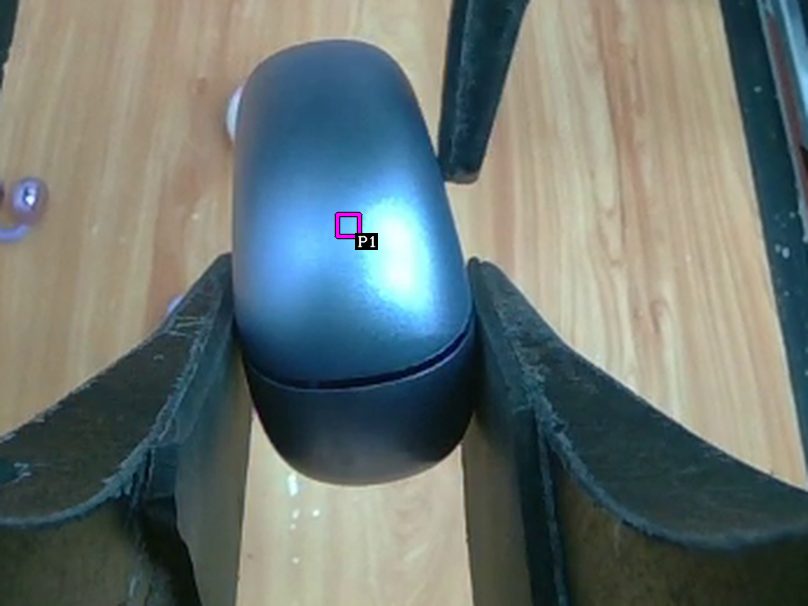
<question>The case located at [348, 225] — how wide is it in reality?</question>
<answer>26 millimetres.</answer>
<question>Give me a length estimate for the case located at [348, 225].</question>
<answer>56 millimetres.</answer>
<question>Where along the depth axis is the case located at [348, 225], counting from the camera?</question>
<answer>112 millimetres.</answer>
